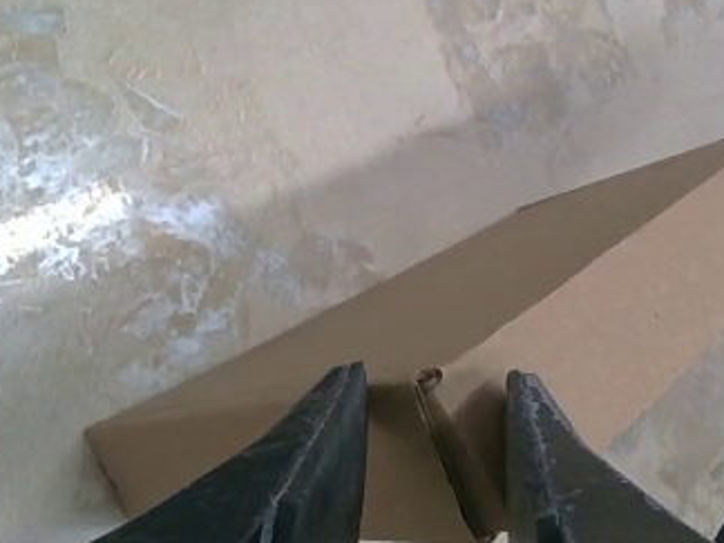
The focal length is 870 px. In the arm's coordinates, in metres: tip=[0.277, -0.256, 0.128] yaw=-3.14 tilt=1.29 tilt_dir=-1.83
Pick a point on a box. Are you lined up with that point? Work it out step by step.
Box: at (597, 289)
Going straight down, the gripper lands at: (433, 389)
Gap right in the picture ≈ 0.043 m
Gap up in the picture ≈ 0.026 m
Picture right, in the arm's axes = (cos(yaw), sin(yaw)) = (cos(-3.14), sin(-3.14)) = (-1.000, -0.002)
Picture up, in the arm's axes = (-sin(yaw), cos(yaw)) = (0.002, -1.000)
Move = gap right × picture right + gap up × picture up = 0.043 × (-1.000, -0.002) + 0.026 × (0.002, -1.000) = (-0.043, -0.026) m
New position = tip + move = (0.277, -0.256) + (-0.043, -0.026) = (0.234, -0.282) m
Distance to move = √((-0.043)² + (-0.026)²) = 0.050 m
Lined up (within 0.02 m)? 0.050 ≥ 0.02, so no
